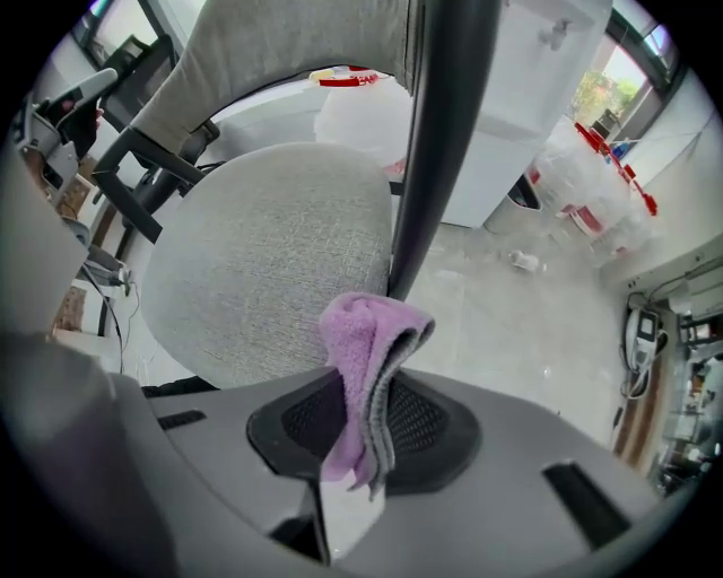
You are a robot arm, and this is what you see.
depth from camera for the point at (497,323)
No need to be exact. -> Somewhere near 52 centimetres.
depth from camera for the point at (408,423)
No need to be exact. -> Somewhere near 7 centimetres.
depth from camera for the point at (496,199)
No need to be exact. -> Somewhere near 47 centimetres.
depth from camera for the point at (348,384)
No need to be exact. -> Somewhere near 9 centimetres.
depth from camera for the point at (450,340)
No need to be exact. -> Somewhere near 54 centimetres.
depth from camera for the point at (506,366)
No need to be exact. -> Somewhere near 48 centimetres.
